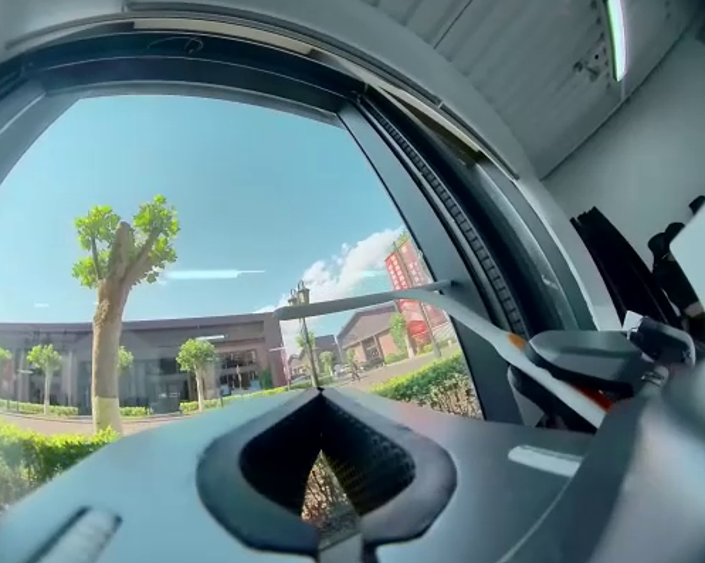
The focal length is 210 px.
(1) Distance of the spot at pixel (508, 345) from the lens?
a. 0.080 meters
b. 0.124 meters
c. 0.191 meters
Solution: b
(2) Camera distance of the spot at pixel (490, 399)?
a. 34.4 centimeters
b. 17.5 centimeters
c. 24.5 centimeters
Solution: c
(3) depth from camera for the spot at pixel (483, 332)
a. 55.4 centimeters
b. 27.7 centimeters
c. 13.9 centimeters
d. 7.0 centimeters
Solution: c
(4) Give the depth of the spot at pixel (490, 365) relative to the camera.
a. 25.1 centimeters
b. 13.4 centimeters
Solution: a
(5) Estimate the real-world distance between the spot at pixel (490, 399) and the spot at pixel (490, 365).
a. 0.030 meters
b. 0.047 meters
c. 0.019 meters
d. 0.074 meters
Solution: b
